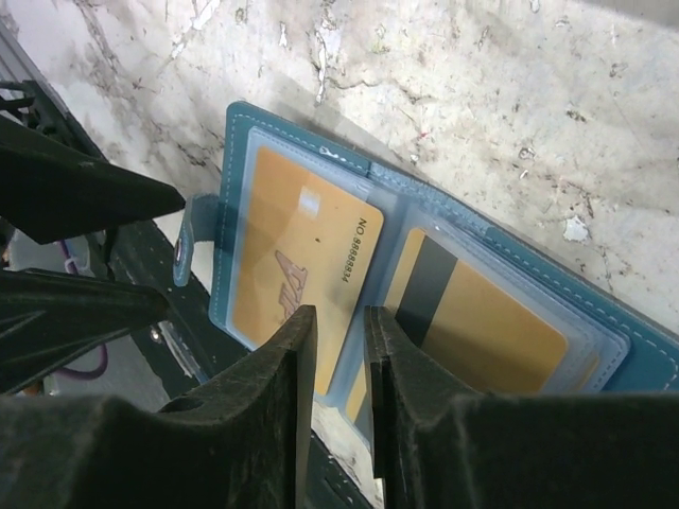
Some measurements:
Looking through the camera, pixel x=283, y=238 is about 0.167 m away.
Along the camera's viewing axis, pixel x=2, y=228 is 0.208 m out.
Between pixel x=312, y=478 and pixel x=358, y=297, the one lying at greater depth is pixel x=312, y=478.
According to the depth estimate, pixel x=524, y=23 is 0.109 m from the camera.
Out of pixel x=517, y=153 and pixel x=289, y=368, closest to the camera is pixel x=289, y=368.
